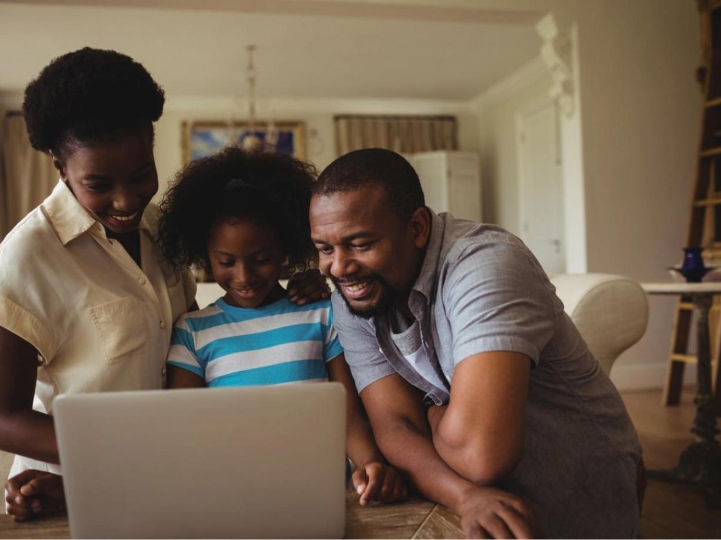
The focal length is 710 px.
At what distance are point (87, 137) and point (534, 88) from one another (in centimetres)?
660

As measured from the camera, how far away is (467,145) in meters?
8.78

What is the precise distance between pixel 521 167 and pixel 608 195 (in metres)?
3.36

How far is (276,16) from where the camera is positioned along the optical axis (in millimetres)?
5324

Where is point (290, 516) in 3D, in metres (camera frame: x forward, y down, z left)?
(0.74, 0.26, 0.07)

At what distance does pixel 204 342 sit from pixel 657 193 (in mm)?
3936

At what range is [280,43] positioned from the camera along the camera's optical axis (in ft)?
19.8

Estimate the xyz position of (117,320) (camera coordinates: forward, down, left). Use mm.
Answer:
(1183, 84, 402)

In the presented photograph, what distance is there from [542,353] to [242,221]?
1.93ft

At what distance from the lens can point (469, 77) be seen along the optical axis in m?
7.41

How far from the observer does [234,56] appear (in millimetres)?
6405

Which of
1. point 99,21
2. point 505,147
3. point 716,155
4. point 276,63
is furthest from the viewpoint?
point 505,147

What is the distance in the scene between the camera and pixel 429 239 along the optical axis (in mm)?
1208

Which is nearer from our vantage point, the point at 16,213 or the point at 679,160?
the point at 679,160

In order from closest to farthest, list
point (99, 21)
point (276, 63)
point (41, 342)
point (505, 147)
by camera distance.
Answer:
point (41, 342), point (99, 21), point (276, 63), point (505, 147)

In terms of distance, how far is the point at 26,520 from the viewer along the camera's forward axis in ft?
3.02

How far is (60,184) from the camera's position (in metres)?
1.22

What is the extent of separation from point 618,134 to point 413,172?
11.9 ft

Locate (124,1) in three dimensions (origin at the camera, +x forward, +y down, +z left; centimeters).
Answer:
(392, -147, 130)

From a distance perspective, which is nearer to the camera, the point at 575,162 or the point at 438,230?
the point at 438,230

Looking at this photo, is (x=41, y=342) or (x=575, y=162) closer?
(x=41, y=342)

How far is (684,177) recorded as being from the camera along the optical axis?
4576mm

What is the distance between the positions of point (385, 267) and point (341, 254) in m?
0.07
